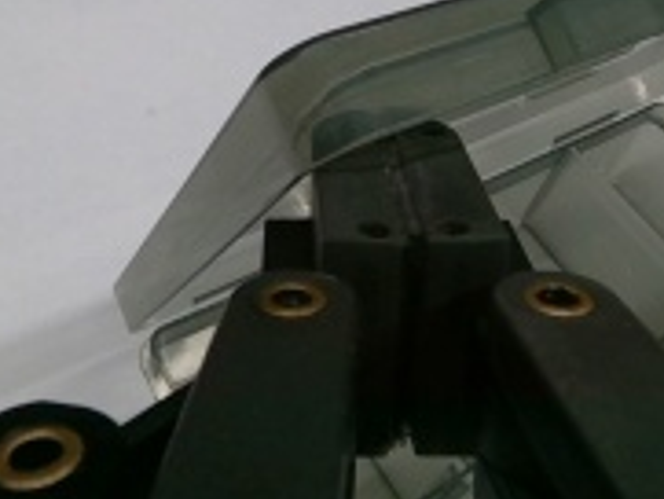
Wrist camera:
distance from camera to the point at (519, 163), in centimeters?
About 24.4 centimeters.

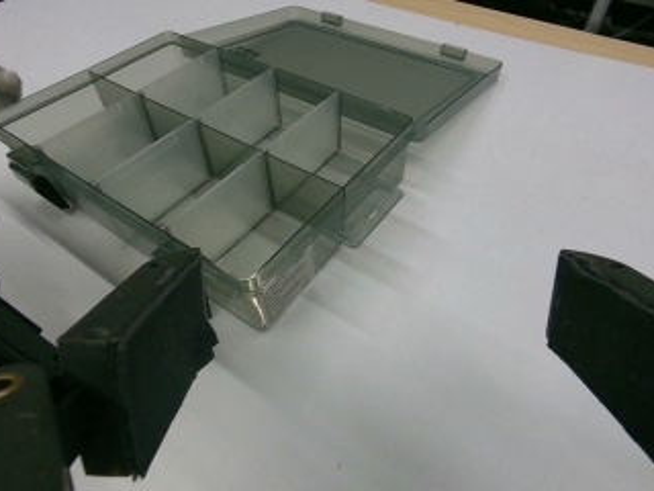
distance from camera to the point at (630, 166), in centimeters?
About 26.0 centimeters.

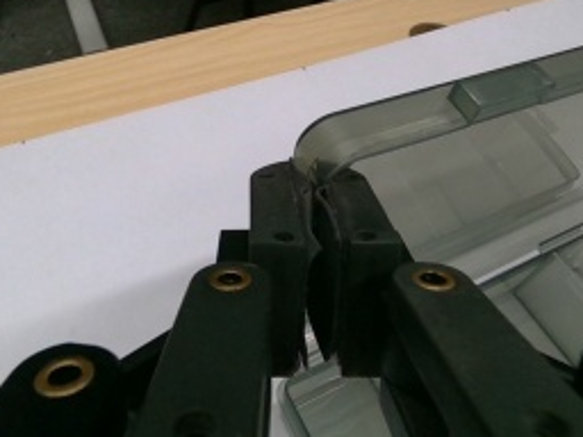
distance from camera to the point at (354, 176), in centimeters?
About 9.9 centimeters.

